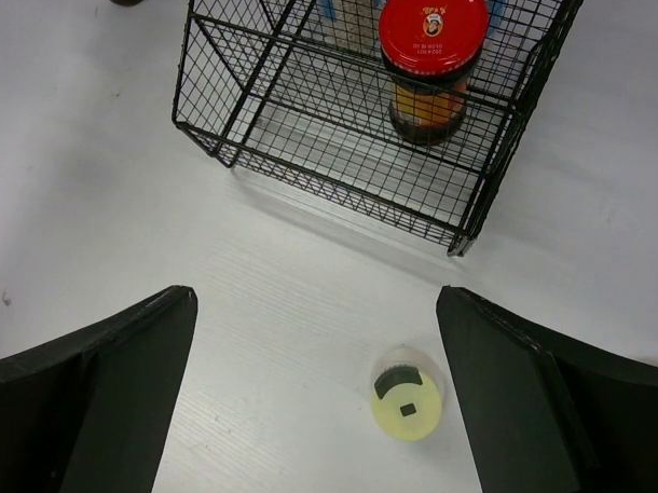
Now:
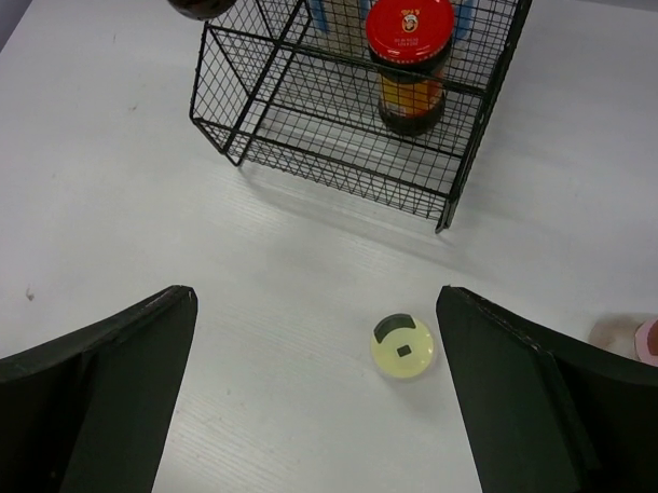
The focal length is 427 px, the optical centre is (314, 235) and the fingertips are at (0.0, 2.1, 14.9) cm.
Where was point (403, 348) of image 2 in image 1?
[407, 407]
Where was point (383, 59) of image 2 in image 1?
[398, 68]
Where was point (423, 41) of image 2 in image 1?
[448, 49]
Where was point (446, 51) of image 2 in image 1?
[474, 60]
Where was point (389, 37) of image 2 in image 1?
[407, 41]
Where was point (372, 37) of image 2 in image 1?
[386, 40]
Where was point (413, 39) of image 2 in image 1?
[436, 45]
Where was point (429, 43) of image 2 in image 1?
[456, 52]
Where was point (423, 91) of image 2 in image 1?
[443, 105]
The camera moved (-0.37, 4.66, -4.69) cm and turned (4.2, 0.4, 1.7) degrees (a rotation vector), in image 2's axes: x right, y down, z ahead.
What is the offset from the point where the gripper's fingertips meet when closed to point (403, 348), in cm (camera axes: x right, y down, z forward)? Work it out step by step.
Match in image 1: (407, 407)
Lens distortion: small
With the camera's turn undone = (407, 407) rotated by (-4.2, -0.4, -1.7) degrees = (413, 441)
Shift in y = 441 - 348 = 93 px
Pixels from centre = 441 - 235 = 206 px
Depth = (focal length × move down - pixels from centre × move ahead) / shift = (427 × 4.66 - 206 × (-4.69)) / 93 = (1989.82 - (-966.14)) / 93 = 2955.96 / 93 = 31.8 cm
Right of the camera = (x - centre x) × depth / focal length = (403 - 314) × 31.8 / 427 = 6.6 cm
Down from the camera = (y - centre y) × depth / focal length = (348 - 235) × 31.8 / 427 = 8.4 cm
Offset = (right, down, depth) - fingertips = (6.6, 8.4, 31.8) - (0.0, 2.1, 14.9) = (6.6, 6.3, 16.9) cm
Between the fingers? no
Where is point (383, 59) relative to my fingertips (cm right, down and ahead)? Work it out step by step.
Match in image 1: (398, 68)
Lens distortion: small
With the camera's turn undone = (398, 68) rotated by (-4.2, -0.4, -1.7) degrees = (388, 101)
Shift in y = 101 - 59 = 42 px
Pixels from centre = 101 - 235 = -134 px
Depth = (focal length × move down - pixels from centre × move ahead) / shift = (427 × 4.66 - (-134) × (-4.69)) / 42 = (1989.82 - 628.46) / 42 = 1361.36 / 42 = 32.4 cm
Right of the camera ≈ 5.3 cm
Down from the camera ≈ -13.5 cm
Offset = (right, down, depth) - fingertips = (5.3, -13.5, 32.4) - (0.0, 2.1, 14.9) = (5.3, -15.6, 17.5) cm
Between the fingers? no
